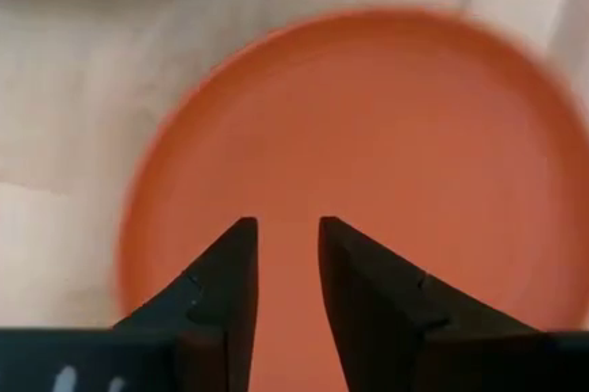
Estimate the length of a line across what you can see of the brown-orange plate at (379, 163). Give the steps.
Real span ≈ 20.1 cm
Edge pixels: (116, 286), (585, 125)
Span in the image = √((585 − 116)² + (286 − 125)²) = 496 px
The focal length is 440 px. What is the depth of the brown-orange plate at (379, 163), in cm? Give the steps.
Depth = focal length × real span ÷ span in the image = 440 × 20.1 ÷ 496 = 17.8 cm
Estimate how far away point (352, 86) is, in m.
0.18
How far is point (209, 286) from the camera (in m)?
0.07
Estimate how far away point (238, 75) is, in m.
0.17
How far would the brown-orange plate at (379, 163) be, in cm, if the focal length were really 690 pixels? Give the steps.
Depth = focal length × real span ÷ span in the image = 690 × 20.1 ÷ 496 = 28.0 cm
